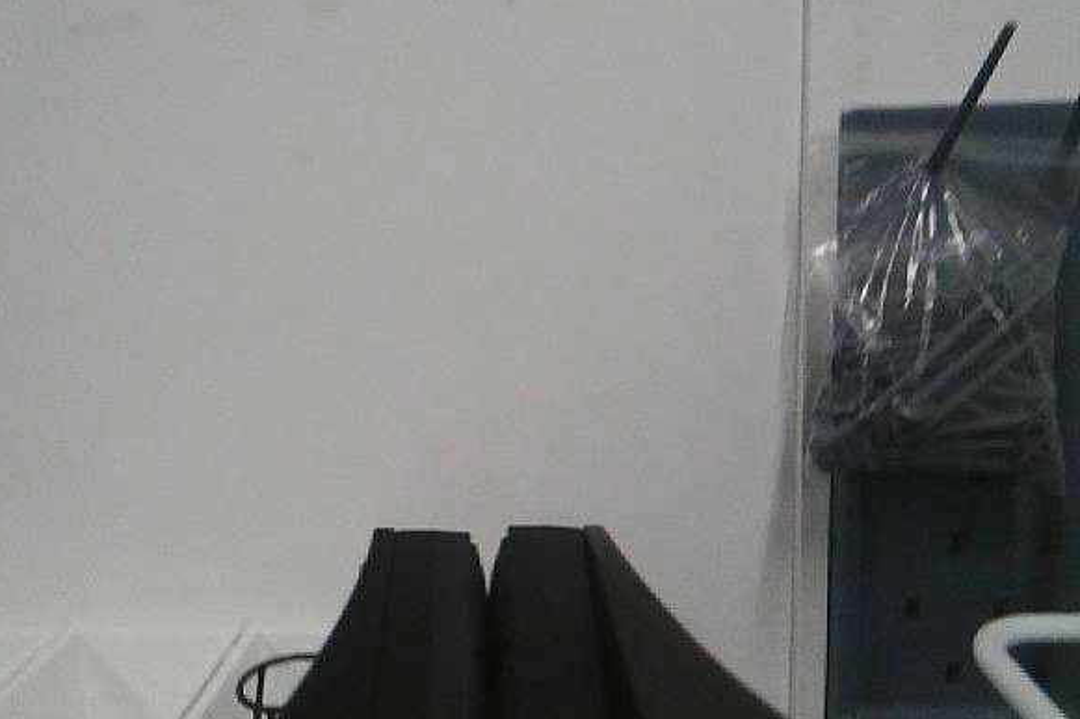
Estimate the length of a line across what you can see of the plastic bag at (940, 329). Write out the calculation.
True size ≈ 23.4 cm
Edges: (935, 469), (947, 163)
Size in the image = sqrt((947 - 935)^2 + (469 - 163)^2) = 306 px
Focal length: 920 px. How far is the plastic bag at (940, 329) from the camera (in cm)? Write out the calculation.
Distance = focal length * true size / size in the image = 920 * 23.4 / 306 = 70.4 cm
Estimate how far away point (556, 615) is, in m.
0.095
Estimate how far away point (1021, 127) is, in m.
0.702
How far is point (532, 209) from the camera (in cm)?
75.0
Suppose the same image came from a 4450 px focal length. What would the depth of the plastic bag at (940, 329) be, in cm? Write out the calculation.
Distance = focal length * true size / size in the image = 4450 * 23.4 / 306 = 340.3 cm
